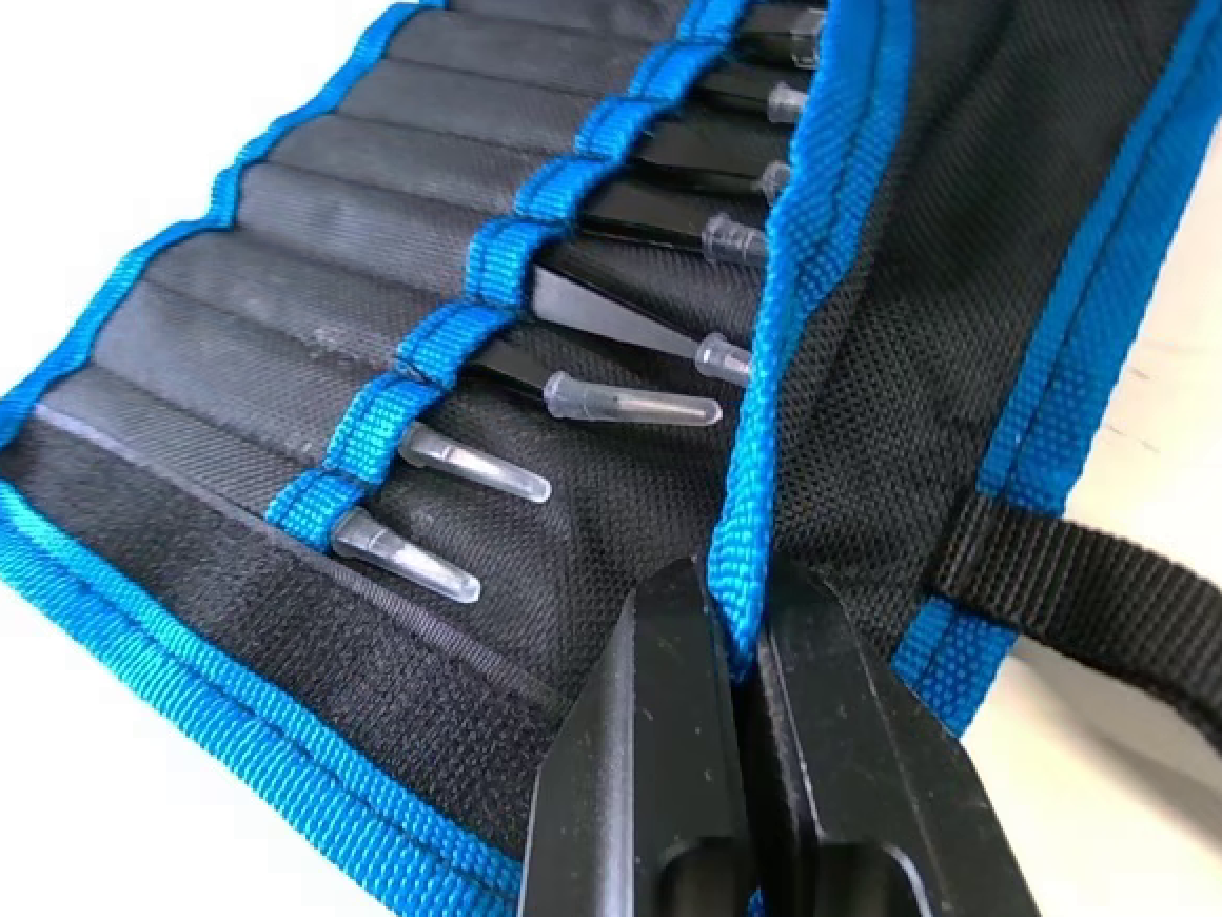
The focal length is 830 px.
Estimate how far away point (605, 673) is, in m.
0.071
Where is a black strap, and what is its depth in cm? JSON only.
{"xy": [1145, 627], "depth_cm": 9.2}
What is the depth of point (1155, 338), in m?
0.115
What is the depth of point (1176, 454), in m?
0.107
